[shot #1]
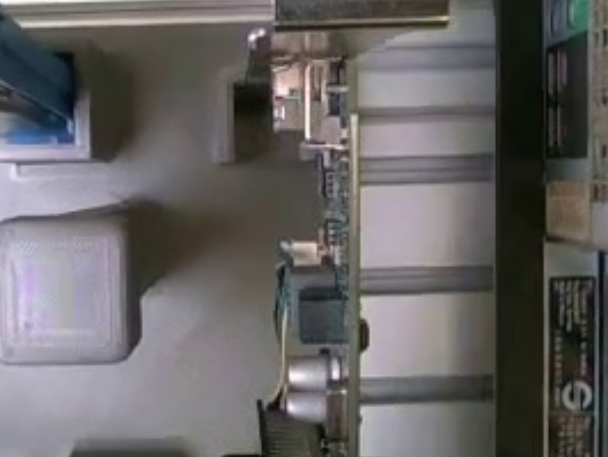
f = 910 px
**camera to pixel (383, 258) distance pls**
About 33.0 centimetres.

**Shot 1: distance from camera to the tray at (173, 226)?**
About 31.9 centimetres.

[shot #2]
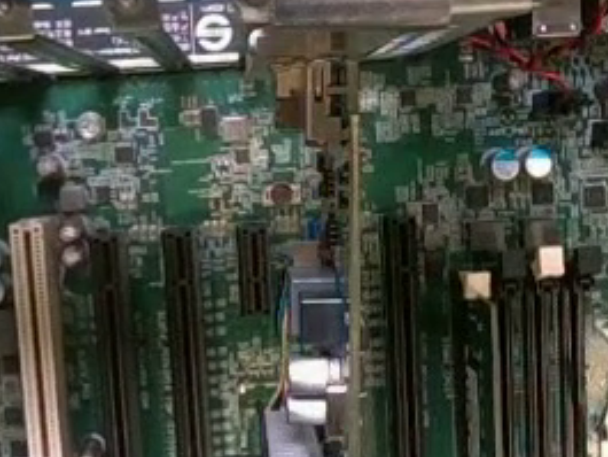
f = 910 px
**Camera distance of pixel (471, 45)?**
About 25.2 centimetres.

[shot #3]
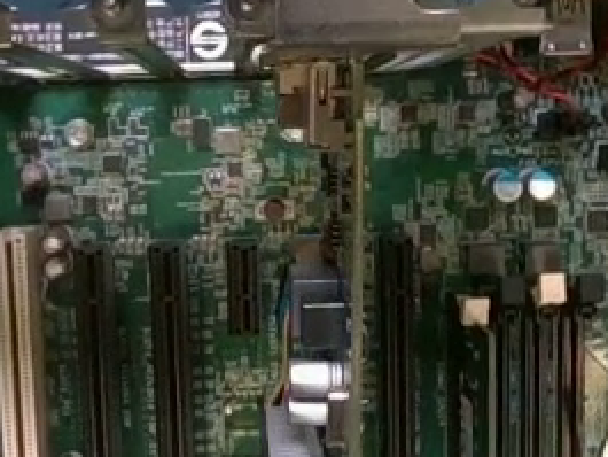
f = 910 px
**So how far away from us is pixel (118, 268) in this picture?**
About 24.5 centimetres.

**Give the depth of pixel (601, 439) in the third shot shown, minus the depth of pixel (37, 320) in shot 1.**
8.4 centimetres.

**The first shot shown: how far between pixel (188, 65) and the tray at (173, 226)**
About 5.7 centimetres.

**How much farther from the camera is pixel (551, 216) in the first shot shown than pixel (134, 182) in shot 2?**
5.6 centimetres.

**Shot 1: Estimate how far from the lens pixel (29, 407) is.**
About 31.6 centimetres.

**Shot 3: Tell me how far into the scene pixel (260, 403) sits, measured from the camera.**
About 25.2 centimetres.

